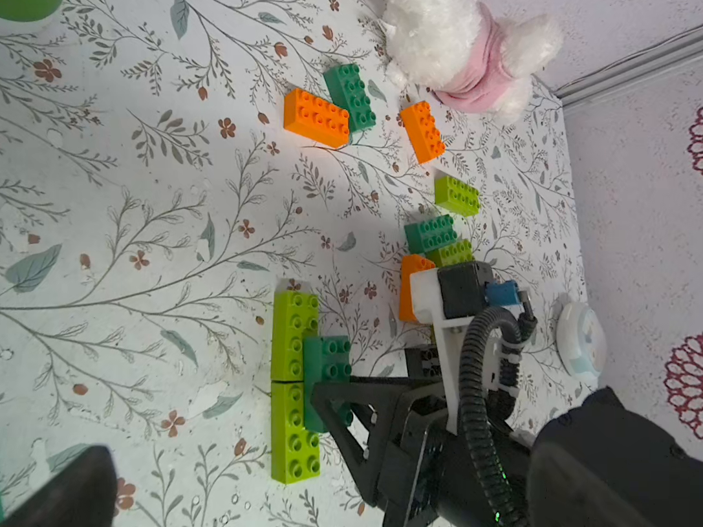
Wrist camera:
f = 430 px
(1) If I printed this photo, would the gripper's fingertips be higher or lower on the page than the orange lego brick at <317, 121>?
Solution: lower
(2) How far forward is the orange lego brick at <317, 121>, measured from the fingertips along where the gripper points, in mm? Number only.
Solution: 326
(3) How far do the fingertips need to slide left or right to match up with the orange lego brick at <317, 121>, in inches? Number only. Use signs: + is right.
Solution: -0.4
